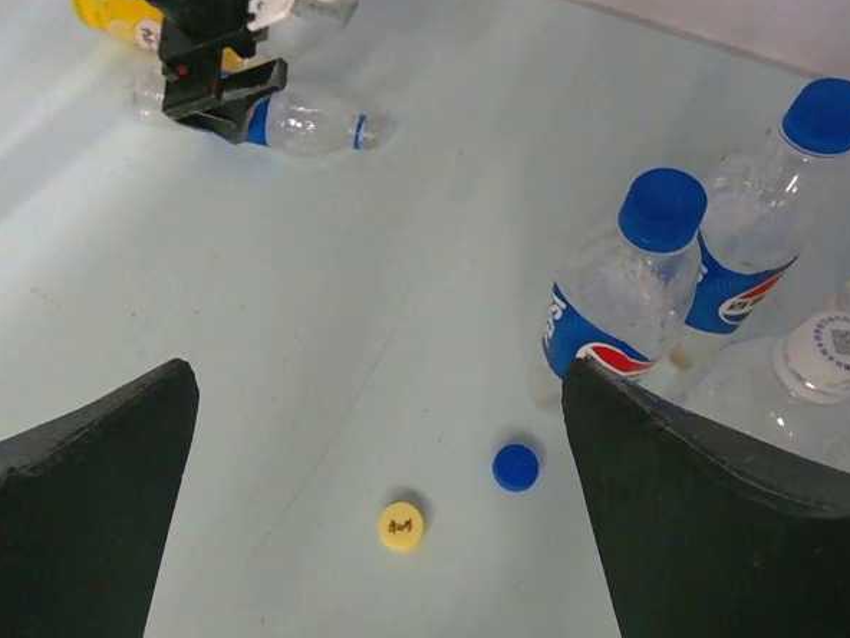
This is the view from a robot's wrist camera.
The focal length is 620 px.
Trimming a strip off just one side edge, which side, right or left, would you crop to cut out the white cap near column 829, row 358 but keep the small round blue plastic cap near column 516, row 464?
right
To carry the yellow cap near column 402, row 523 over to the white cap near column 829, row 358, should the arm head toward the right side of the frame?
yes
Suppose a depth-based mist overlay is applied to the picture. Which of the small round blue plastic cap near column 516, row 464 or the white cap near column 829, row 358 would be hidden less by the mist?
the white cap
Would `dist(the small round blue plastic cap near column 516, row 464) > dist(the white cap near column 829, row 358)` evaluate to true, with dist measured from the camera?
yes
